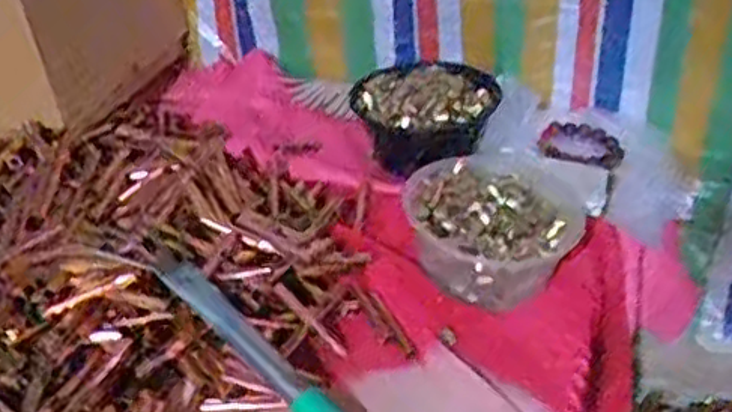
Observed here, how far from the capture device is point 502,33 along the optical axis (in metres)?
1.026

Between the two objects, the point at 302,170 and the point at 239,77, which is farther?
the point at 239,77

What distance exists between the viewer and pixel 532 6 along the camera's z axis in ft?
3.213

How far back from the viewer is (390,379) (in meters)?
0.714

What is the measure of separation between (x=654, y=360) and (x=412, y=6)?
60.8 cm

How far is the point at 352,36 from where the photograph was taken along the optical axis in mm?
1074

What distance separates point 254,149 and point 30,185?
0.238 m

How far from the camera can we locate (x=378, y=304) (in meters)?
0.806

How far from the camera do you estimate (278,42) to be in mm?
1119

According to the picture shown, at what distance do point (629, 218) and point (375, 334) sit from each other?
0.398 meters

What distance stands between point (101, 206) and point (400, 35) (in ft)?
1.386

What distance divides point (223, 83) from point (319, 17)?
184 millimetres

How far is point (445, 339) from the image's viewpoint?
0.759 m

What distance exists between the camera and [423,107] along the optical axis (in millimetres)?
940

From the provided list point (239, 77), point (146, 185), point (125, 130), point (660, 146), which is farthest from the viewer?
point (239, 77)

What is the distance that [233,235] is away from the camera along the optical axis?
788mm

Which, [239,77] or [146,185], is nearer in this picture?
[146,185]

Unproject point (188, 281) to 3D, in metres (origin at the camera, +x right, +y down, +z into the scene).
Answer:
(-0.142, 0.061, 0.707)

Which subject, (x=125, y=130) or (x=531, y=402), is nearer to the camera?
(x=531, y=402)

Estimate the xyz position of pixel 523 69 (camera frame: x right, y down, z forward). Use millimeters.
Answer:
(191, -165, 1070)

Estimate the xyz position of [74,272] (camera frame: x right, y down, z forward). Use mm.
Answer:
(-239, 55, 723)

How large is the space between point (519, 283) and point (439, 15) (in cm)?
40.6

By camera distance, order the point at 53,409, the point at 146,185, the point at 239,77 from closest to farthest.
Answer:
the point at 53,409
the point at 146,185
the point at 239,77
